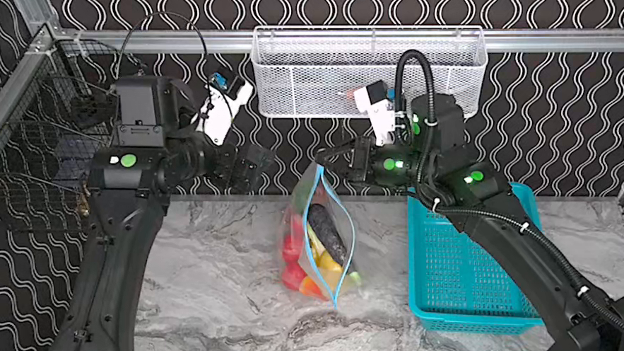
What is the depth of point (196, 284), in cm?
108.4
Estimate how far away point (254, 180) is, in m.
0.72
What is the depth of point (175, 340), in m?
1.00
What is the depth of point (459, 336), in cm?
100.4
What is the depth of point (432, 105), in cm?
62.9
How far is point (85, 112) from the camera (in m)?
0.95
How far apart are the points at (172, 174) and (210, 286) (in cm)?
52.4
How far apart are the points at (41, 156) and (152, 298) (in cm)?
32.9
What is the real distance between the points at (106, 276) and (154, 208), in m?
0.09
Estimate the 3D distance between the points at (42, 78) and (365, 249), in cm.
66.7
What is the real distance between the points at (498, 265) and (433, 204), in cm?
10.9
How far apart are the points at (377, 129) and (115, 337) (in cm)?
43.9
